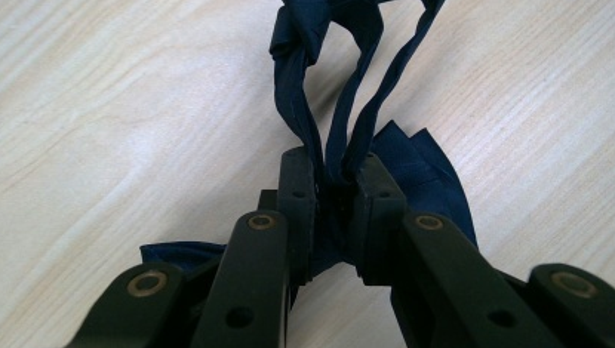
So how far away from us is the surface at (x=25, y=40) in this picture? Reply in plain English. In camera coordinates, the surface at (x=25, y=40) has a depth of 0.130 meters.
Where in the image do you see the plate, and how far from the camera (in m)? I can't tell, because I don't see any plate.
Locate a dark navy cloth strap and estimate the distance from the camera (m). (x=340, y=138), 0.102 meters
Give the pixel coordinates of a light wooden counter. (x=102, y=108)
